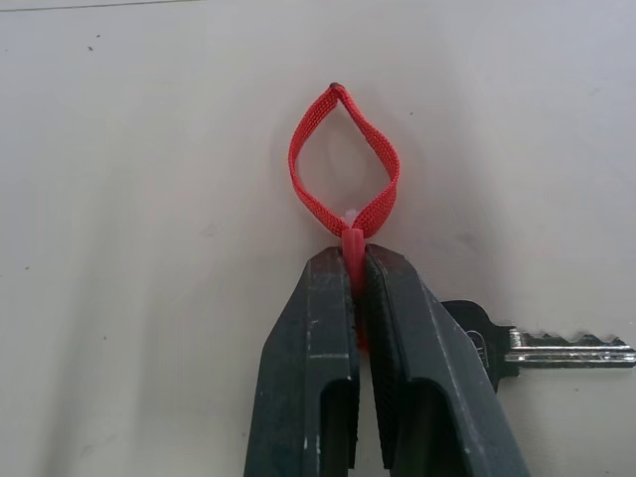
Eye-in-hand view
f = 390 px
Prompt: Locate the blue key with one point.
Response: The camera can't see the blue key from here.

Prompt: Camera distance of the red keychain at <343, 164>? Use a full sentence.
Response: In camera coordinates, the red keychain at <343, 164> has a depth of 11.3 cm.

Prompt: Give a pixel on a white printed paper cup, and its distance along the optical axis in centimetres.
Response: I can't tell, because I don't see any white printed paper cup.

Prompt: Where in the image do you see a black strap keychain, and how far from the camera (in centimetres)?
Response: This photo doesn't show any black strap keychain.

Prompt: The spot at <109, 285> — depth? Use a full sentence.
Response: Measured from the camera, the spot at <109, 285> is 10.7 cm away.

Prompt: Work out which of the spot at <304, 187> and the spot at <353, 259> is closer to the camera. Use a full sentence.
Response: The spot at <304, 187> and the spot at <353, 259> differ in depth, and the closer of them is the spot at <353, 259>.

